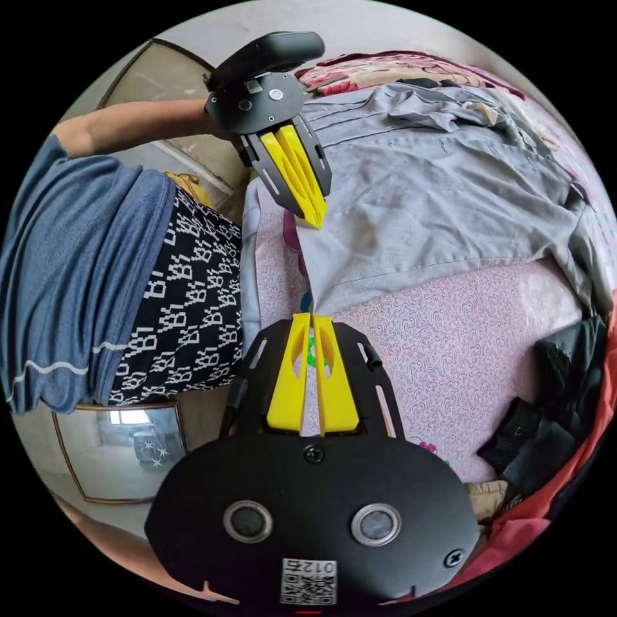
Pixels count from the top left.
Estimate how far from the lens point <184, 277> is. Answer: 19.0 centimetres
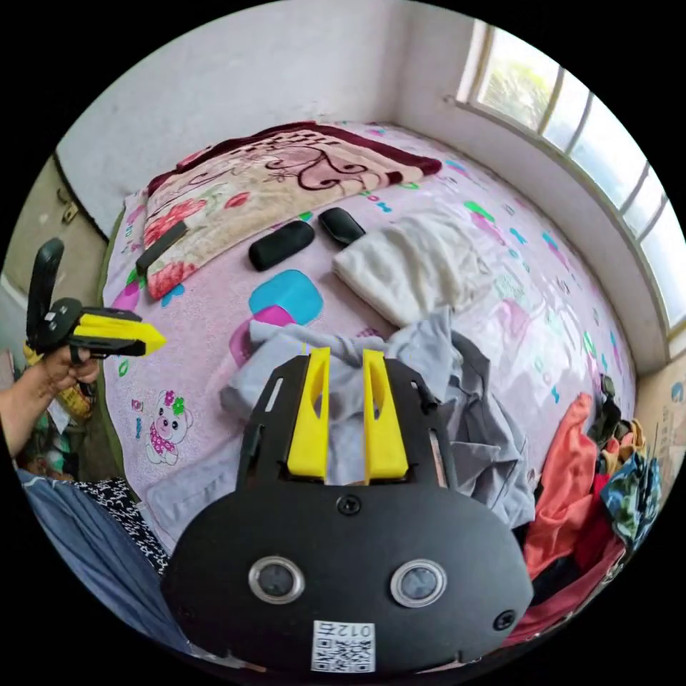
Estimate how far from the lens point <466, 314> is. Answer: 39.1 centimetres
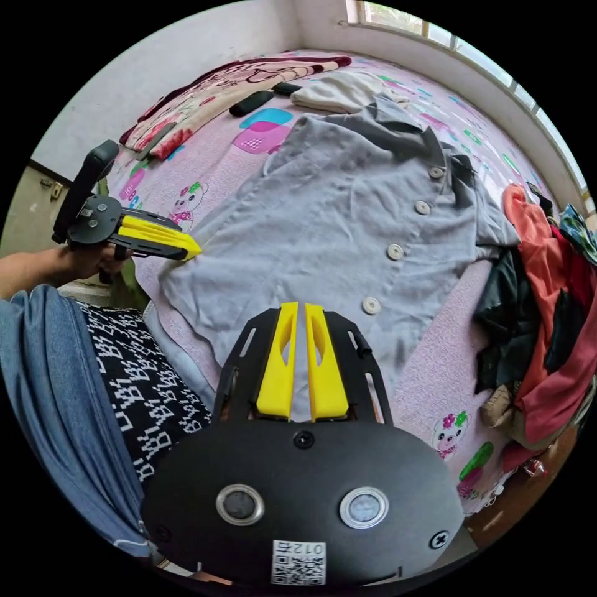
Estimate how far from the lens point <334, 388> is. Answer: 6.5 centimetres
